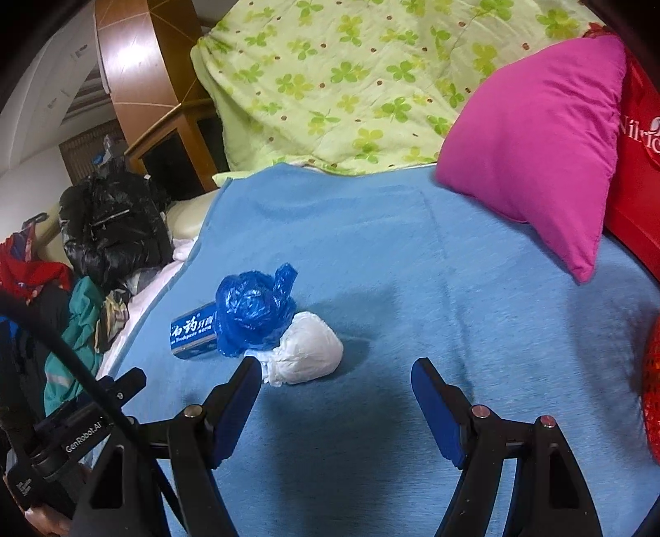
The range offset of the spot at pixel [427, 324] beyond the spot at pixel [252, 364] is 10.5 centimetres.
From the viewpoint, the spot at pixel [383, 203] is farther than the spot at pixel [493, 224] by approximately 13.3 centimetres.
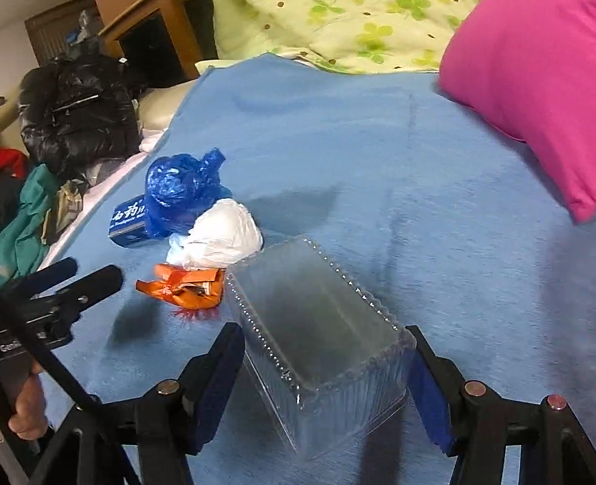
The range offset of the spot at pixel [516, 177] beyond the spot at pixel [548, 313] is 8.2 centimetres.
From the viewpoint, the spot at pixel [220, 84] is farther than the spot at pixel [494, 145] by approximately 33.4 centimetres.
